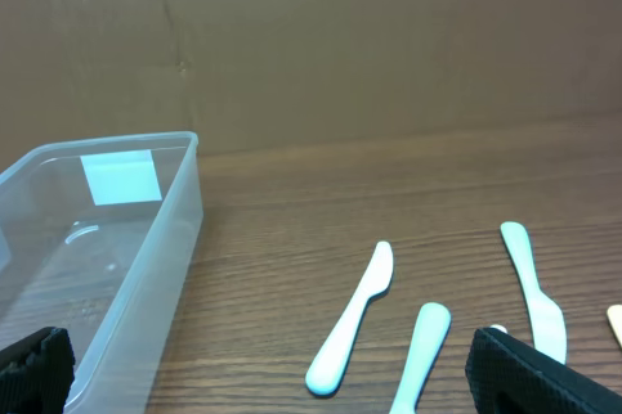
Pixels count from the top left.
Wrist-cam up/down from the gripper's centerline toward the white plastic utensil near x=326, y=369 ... Down
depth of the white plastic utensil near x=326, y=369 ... 11 inches
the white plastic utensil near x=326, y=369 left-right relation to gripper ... Right
